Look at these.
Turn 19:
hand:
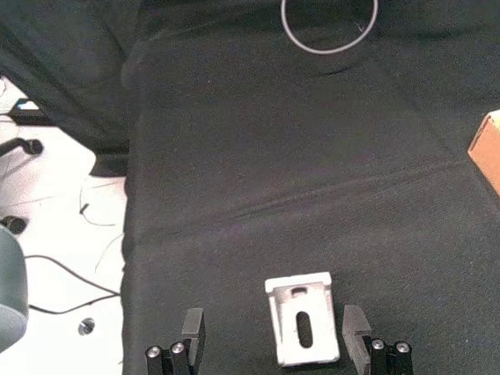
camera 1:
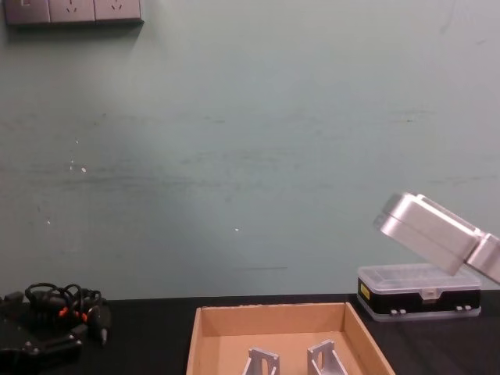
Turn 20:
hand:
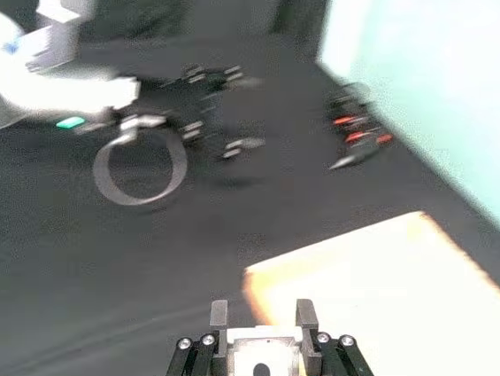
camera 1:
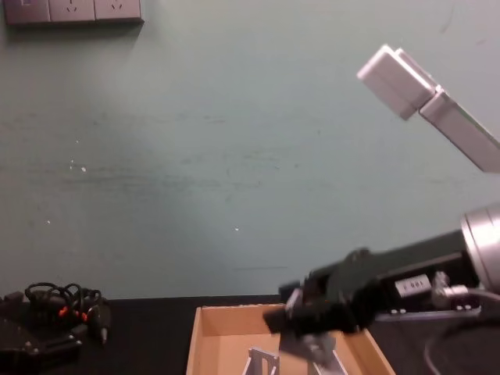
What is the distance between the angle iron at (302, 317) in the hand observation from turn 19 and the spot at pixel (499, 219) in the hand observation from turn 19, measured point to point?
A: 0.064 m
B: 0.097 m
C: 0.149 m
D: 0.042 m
C
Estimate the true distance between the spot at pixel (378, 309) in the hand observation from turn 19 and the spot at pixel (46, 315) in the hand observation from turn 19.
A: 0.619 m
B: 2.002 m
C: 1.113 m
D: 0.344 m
C
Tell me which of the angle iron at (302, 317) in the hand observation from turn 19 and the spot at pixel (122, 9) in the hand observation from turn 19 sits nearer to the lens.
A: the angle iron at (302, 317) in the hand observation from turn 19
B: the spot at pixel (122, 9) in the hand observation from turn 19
A
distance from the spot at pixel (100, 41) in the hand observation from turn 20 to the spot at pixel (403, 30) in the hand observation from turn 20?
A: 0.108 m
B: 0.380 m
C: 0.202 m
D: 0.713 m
D
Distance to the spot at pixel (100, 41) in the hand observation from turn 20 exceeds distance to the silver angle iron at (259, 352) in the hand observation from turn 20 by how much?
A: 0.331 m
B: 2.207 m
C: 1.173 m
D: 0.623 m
D
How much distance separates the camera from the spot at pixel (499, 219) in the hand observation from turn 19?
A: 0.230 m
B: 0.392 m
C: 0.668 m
A
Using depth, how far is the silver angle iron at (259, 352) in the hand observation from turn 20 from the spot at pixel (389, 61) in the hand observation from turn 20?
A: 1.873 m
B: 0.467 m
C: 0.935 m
C
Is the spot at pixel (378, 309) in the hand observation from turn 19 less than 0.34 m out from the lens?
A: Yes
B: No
A
